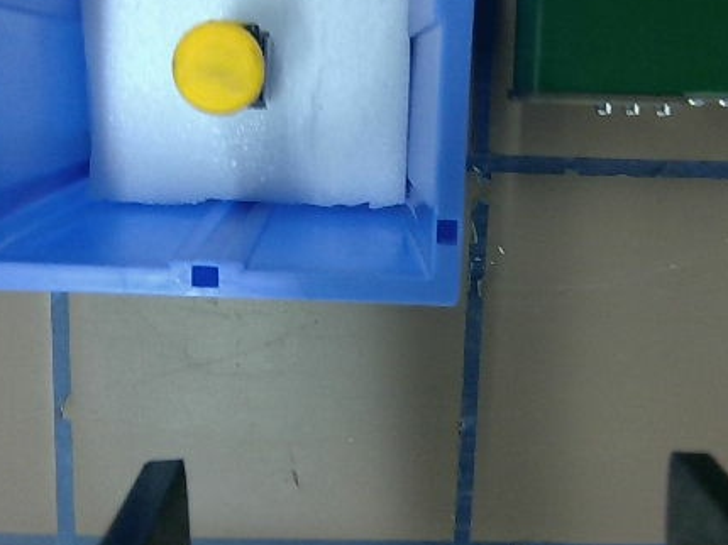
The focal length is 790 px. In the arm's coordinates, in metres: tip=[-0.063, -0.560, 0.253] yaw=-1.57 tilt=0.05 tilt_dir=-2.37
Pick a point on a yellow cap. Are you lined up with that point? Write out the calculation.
Yellow cap: pixel (217, 65)
Where the gripper would land: (379, 278)
Error right in the picture ≈ -0.065 m
Error up in the picture ≈ 0.087 m
Picture right, in the arm's axes = (cos(yaw), sin(yaw)) = (cos(-1.57), sin(-1.57)) = (0.001, -1.000)
Picture up, in the arm's axes = (-sin(yaw), cos(yaw)) = (1.000, 0.001)
Move = error right · picture right + error up · picture up = -0.065 · (0.001, -1.000) + 0.087 · (1.000, 0.001) = (0.087, 0.065) m
Goal = tip + move = (-0.063, -0.560) + (0.087, 0.065) = (0.024, -0.495) m
Length of the move = √(0.087² + 0.065²) = 0.109 m
Lined up (within 0.02 m)? 0.109 ≥ 0.02, so no
